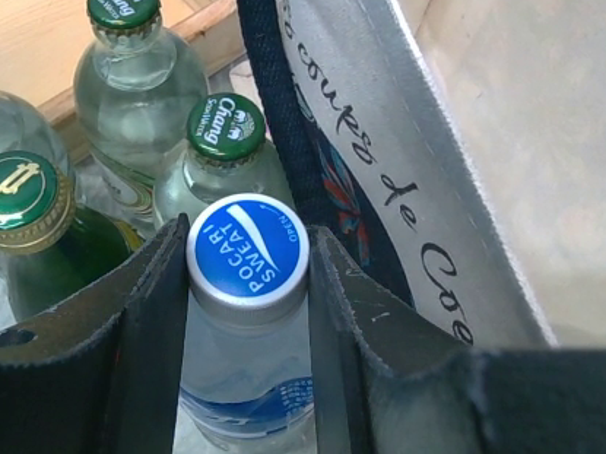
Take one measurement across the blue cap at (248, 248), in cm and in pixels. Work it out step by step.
Actual span ≈ 3.1 cm
Endpoints: (248, 193), (248, 326)
Span in the image = 326 - 193 = 133 px
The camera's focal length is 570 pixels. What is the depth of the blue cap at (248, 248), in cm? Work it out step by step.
Depth = focal length * actual span / span in the image = 570 * 3.1 / 133 = 13.3 cm
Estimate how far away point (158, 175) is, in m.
0.28
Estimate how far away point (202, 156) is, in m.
0.19
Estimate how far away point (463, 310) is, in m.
0.15
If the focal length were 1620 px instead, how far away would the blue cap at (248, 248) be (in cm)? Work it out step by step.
Depth = focal length * actual span / span in the image = 1620 * 3.1 / 133 = 37.8 cm
